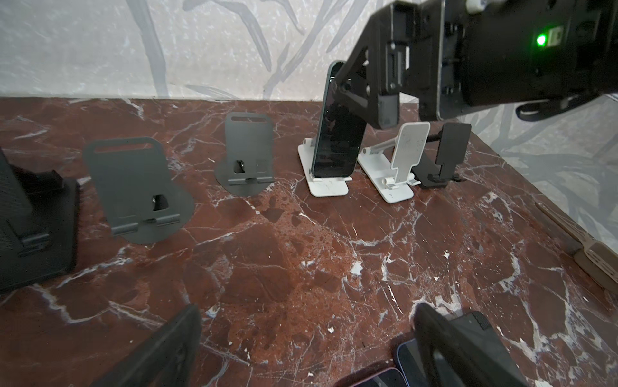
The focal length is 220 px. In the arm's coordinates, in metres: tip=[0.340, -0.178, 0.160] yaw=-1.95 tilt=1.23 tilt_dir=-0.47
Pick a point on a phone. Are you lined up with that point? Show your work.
Phone: at (337, 134)
Spot straight below the gripper: (270, 363)
Offset right in the picture ≈ 0.054 m
Offset up in the picture ≈ 0.228 m
Picture right, in the arm's axes = (cos(yaw), sin(yaw)) = (cos(-1.95), sin(-1.95)) = (-0.370, -0.929)
Picture up, in the arm's axes = (-sin(yaw), cos(yaw)) = (0.929, -0.370)
Move = offset right × picture right + offset up × picture up = 0.054 × (-0.370, -0.929) + 0.228 × (0.929, -0.370) = (0.192, -0.135) m
Target = tip + move = (0.340, -0.178) + (0.192, -0.135) = (0.532, -0.313) m
Distance to move = √(0.192² + (-0.135)²) = 0.235 m
Lined up (within 0.02 m)? 0.235 ≥ 0.02, so no
